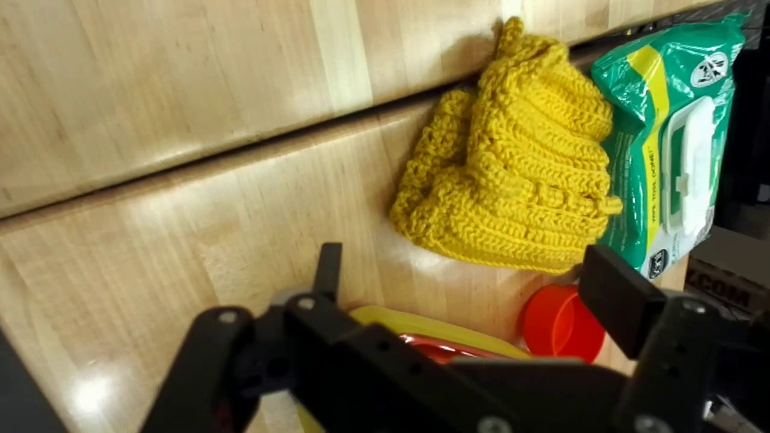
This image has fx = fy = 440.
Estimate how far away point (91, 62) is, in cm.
20.3
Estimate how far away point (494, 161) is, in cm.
26.2
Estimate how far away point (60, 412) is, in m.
0.24
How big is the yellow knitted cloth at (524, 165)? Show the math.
Actual size ~ 15.5 cm
Edge pixels: (470, 261), (578, 71)
Apparent size = sqrt((578 - 470)**2 + (261 - 71)**2) = 219 px
